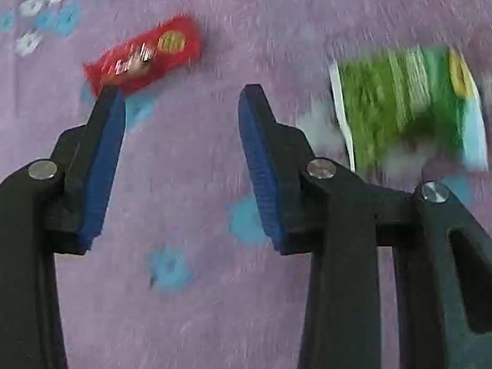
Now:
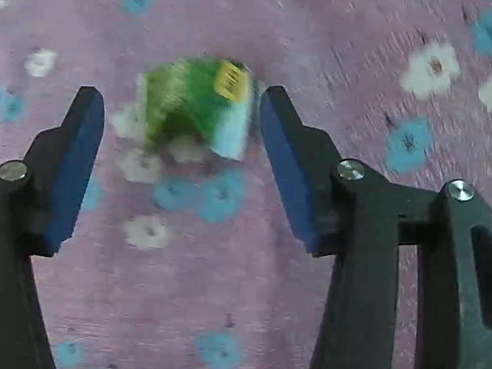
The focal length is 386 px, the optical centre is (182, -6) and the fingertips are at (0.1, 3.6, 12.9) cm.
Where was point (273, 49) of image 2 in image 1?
[484, 34]
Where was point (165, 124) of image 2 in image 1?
[407, 128]
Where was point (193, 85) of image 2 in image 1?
[438, 76]
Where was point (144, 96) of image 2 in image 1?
[340, 92]
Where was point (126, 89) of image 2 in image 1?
[306, 83]
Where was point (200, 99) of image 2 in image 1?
[445, 97]
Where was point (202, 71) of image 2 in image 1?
[435, 61]
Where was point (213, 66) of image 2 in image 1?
[443, 55]
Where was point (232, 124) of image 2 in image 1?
[470, 126]
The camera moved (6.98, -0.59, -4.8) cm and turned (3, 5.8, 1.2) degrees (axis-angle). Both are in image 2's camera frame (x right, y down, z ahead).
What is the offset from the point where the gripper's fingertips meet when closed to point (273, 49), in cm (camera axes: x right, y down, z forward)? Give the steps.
Same point in image 1: (484, 34)
Lens distortion: too large to triangulate
Depth by eye ~ 18.4 cm
Right of the camera ~ 4.5 cm
Down from the camera ~ 2.7 cm
Offset = (right, down, depth) - fingertips = (4.5, 2.7, 18.4) - (0.1, 3.6, 12.9) = (4.4, -0.9, 5.5) cm
Between the fingers? no
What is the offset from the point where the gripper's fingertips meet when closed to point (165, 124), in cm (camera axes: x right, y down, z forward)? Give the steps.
Same point in image 1: (407, 128)
Lens distortion: too large to triangulate
Depth by eye ~ 16.2 cm
Right of the camera ~ -0.8 cm
Down from the camera ~ 5.7 cm
Offset = (right, down, depth) - fingertips = (-0.8, 5.7, 16.2) - (0.1, 3.6, 12.9) = (-0.9, 2.1, 3.3) cm
Between the fingers? no
